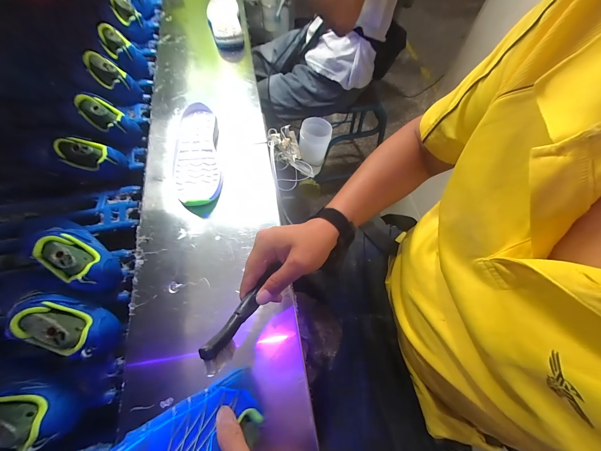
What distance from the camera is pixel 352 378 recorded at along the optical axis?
468 mm

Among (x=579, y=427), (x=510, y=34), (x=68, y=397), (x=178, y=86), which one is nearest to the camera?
(x=579, y=427)

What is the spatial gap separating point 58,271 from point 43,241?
4.8 cm

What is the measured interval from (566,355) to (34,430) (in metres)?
0.52

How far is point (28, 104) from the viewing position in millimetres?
596

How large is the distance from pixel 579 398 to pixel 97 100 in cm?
76.8

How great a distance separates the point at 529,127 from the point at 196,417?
0.39m

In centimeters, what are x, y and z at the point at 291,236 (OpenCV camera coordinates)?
(-1.1, 1.2, 29.4)

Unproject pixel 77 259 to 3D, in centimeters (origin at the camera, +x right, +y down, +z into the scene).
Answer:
(-32.6, 5.0, 36.9)

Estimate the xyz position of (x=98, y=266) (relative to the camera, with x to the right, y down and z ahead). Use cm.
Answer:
(-30.3, 6.2, 37.9)

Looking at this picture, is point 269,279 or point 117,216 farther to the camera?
point 117,216

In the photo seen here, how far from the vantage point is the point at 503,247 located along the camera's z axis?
0.764 ft

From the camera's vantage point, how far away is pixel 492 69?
253 mm

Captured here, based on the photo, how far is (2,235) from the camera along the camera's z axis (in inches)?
18.15

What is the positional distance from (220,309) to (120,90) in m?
0.57

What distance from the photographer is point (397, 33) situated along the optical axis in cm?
72.7

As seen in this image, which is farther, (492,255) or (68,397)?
(68,397)

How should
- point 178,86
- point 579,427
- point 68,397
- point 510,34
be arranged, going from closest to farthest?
1. point 579,427
2. point 510,34
3. point 68,397
4. point 178,86

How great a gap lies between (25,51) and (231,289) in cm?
91.5

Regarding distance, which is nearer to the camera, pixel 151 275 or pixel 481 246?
pixel 481 246

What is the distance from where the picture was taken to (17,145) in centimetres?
53.3

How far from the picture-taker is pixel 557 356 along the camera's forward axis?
0.570 ft

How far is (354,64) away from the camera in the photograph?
722 millimetres
